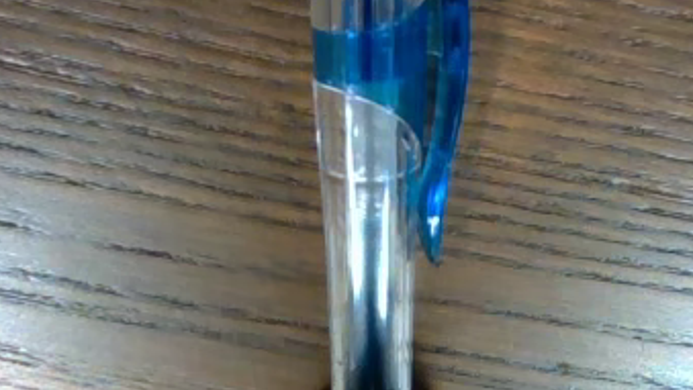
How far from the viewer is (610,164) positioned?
0.252ft

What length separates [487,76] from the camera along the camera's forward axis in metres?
0.074

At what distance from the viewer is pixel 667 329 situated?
0.084 meters

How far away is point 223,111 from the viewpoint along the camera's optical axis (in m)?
0.079

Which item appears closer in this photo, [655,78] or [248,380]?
[655,78]

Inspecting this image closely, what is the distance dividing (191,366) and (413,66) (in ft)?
0.176

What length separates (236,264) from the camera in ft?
0.284

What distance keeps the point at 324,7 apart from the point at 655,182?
4.4 cm

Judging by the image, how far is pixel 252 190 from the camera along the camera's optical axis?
0.082 m

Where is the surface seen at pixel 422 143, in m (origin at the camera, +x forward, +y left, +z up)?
(0.072, -0.008, 0.005)

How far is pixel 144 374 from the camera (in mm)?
95

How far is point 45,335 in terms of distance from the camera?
94mm

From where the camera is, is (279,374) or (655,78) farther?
(279,374)

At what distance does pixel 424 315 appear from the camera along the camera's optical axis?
8.7 cm

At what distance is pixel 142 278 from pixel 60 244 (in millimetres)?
11

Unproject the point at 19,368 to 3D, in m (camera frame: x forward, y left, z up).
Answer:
(0.097, 0.047, -0.025)

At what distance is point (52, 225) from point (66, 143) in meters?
0.012

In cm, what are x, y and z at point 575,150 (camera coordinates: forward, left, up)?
(7.7, -2.7, 0.5)

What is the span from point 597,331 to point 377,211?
0.121 feet
